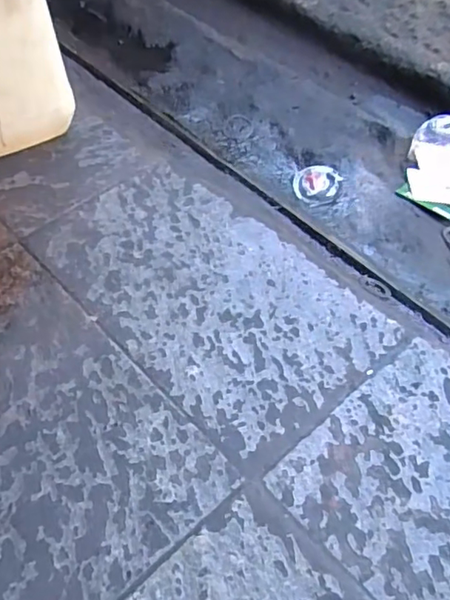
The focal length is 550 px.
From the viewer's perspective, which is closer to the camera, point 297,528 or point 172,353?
point 297,528

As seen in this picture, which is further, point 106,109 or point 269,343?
point 106,109

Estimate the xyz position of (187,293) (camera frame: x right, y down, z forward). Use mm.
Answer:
(-30, -4, 458)

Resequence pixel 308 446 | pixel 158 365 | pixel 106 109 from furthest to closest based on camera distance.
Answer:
pixel 106 109 > pixel 158 365 > pixel 308 446

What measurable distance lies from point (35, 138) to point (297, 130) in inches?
10.95

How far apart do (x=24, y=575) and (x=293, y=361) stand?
23.1 cm

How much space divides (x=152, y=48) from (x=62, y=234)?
1.182 ft

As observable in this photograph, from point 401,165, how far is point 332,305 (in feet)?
0.816

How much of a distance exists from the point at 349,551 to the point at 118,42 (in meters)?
0.675

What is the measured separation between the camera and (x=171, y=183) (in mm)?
537

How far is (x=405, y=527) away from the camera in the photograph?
34.5cm

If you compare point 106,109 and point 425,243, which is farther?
point 106,109

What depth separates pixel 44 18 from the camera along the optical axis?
48.7 cm

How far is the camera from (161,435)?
386mm

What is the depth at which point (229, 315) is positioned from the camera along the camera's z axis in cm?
44.5

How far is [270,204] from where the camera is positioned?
0.542 meters

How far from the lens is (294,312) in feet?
1.460

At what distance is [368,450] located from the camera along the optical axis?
0.378 metres

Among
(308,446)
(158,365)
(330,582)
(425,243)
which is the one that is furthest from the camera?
(425,243)

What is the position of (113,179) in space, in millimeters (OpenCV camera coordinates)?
(-106, -114, 542)

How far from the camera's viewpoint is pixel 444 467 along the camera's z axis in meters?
0.369

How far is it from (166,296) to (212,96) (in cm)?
31.8

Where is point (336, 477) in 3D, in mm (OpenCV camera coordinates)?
(76, 121, 367)
